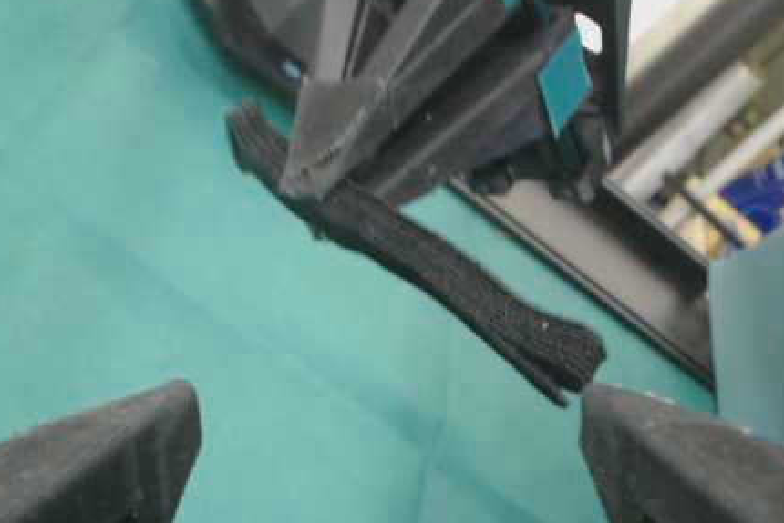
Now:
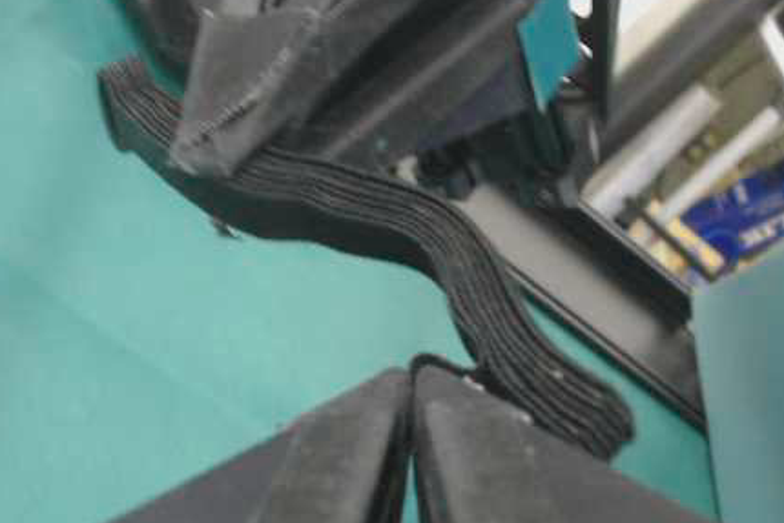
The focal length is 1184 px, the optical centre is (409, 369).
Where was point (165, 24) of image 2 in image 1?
[231, 25]
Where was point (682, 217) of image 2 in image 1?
[721, 193]
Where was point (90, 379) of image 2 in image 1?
[174, 334]
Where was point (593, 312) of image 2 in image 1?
[616, 284]
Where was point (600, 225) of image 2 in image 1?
[629, 206]
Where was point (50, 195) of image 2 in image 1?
[137, 178]
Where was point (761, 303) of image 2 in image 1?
[773, 276]
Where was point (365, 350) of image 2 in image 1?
[406, 315]
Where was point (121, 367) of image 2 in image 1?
[199, 324]
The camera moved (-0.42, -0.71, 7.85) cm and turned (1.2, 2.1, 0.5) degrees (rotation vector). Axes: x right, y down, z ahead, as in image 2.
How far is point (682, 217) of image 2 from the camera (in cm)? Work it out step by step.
Match in image 1: (721, 193)
Lens distortion: small
Without the rotation = (721, 193) rotated by (-1.2, -2.1, -0.5) degrees = (673, 217)
Parallax in x = 673 - 682 = -9 px, too small to triangulate
Depth ≈ 283.9 cm
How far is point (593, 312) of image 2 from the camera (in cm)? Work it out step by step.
Match in image 1: (616, 284)
Lens distortion: small
Without the rotation = (616, 284) rotated by (-1.2, -2.1, -0.5) degrees = (571, 308)
Parallax in x = 571 - 593 = -22 px
Pixels from centre = 571 - 409 = 162 px
Depth = (focal length × move right - pixels from centre × move ahead) / parallax = (1184 × (-0.42) - 162 × 7.85) / (-22) = (-497.28 - 1271.7) / (-22) = -1768.98 / (-22) = 80.4 cm
